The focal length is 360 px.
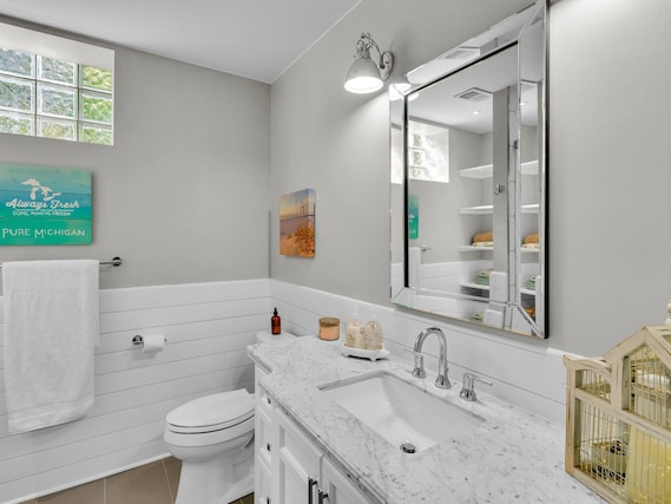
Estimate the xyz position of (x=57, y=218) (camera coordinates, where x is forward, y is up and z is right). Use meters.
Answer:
(2.04, 0.19, -1.59)

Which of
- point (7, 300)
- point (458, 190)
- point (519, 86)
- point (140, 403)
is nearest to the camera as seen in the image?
point (519, 86)

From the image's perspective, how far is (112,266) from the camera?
7.21 feet

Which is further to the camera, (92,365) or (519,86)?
(92,365)

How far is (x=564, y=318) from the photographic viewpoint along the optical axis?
1.04 m

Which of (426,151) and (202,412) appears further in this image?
(202,412)

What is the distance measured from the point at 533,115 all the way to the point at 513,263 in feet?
1.49

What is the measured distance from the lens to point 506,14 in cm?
118

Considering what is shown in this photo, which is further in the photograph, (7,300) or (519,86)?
(7,300)

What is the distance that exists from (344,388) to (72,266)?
5.58 ft

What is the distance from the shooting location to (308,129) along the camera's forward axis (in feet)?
7.32

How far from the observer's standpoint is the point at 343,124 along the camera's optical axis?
1920mm

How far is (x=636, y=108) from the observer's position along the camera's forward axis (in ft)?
2.95

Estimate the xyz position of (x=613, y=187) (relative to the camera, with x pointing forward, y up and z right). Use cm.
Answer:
(94, 17, 71)

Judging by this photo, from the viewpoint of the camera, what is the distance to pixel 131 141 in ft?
7.36

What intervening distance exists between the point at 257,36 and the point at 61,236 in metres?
1.62

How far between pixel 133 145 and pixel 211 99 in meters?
0.62

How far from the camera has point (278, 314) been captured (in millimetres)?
2609

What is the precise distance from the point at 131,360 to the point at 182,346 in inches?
11.9

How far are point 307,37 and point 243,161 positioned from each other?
3.11 feet

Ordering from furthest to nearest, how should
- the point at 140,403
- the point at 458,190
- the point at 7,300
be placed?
the point at 140,403 → the point at 7,300 → the point at 458,190

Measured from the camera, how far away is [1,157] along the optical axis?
6.26 feet

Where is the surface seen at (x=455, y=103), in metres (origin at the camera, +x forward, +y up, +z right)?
(1.37, 0.56, 0.45)
